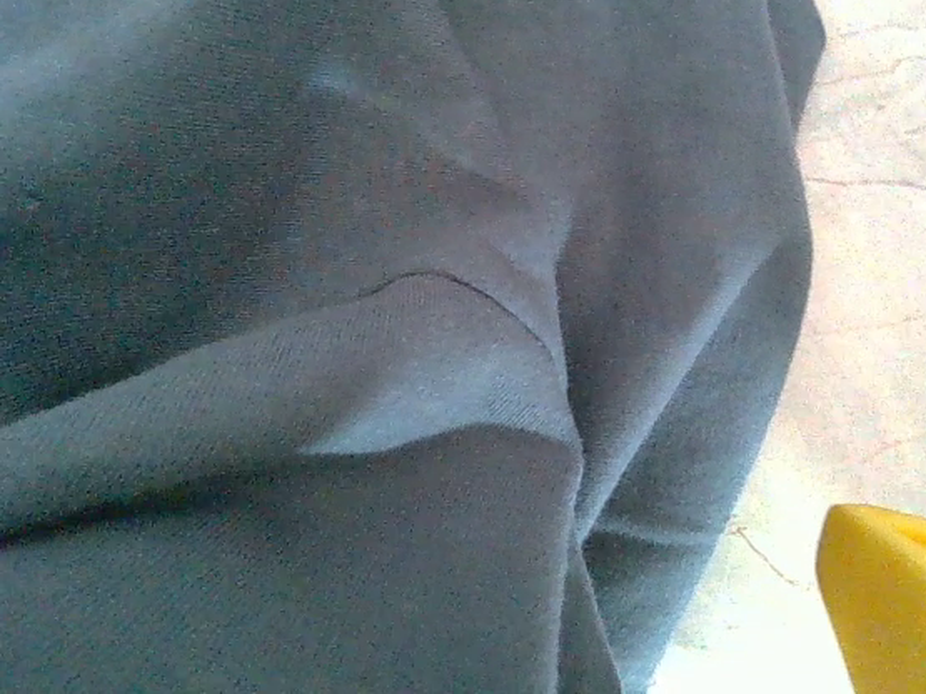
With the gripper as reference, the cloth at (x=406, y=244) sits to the left.
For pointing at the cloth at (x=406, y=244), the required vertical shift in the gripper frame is up.
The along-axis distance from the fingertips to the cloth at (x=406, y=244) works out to 0.031 metres.
